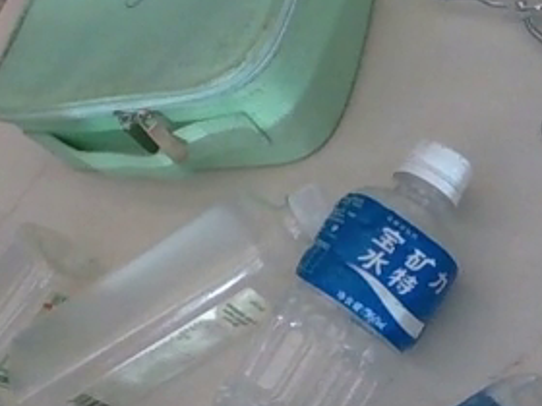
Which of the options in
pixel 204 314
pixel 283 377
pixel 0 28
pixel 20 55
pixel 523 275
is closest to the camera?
pixel 283 377

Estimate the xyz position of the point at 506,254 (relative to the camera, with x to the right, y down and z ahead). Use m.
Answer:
(0.108, 0.023, 0.370)

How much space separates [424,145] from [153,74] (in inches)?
6.30

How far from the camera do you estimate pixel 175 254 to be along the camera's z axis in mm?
413

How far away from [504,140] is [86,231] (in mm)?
289

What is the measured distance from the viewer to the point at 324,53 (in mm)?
433

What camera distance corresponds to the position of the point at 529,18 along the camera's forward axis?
42.2 centimetres

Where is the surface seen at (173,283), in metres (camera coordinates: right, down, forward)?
(-0.052, 0.042, 0.402)

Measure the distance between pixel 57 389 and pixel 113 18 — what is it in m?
0.237

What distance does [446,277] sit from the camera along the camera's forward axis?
0.343 meters

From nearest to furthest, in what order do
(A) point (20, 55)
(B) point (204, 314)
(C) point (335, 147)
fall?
(B) point (204, 314) → (C) point (335, 147) → (A) point (20, 55)

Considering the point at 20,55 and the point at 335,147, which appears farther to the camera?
the point at 20,55

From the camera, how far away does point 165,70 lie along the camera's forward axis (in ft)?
1.394

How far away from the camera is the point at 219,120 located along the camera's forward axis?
0.429 meters

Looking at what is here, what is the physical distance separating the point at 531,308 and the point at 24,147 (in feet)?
1.420

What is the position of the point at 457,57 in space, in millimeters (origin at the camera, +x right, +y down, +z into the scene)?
(105, -83, 437)

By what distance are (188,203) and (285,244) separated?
0.127 metres

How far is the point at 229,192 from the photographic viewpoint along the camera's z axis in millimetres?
480

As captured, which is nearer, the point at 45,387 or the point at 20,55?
the point at 45,387

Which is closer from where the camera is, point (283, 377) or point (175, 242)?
point (283, 377)

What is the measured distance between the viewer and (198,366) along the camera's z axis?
432 millimetres

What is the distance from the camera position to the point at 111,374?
41.3 centimetres

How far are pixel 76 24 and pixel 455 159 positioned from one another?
283mm
